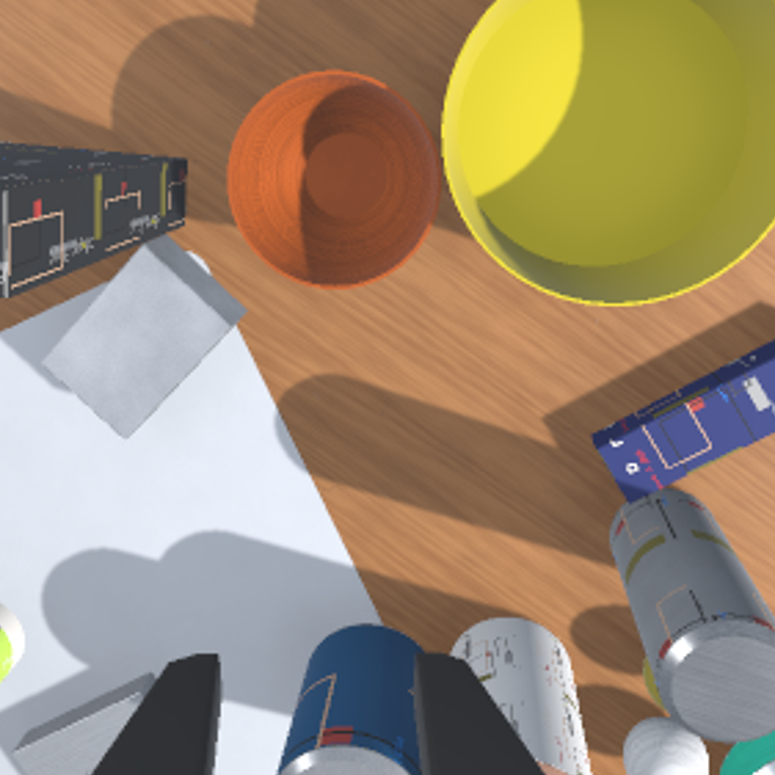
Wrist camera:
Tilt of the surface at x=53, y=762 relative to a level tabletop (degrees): 0
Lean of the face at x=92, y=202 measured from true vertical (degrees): 0
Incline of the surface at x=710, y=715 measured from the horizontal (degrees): 1
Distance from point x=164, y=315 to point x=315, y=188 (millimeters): 97
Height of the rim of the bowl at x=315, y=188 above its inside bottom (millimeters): 48
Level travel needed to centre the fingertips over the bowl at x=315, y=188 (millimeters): 50
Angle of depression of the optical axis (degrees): 72
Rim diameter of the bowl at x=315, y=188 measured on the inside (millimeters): 92
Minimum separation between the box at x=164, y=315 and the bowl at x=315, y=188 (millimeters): 40
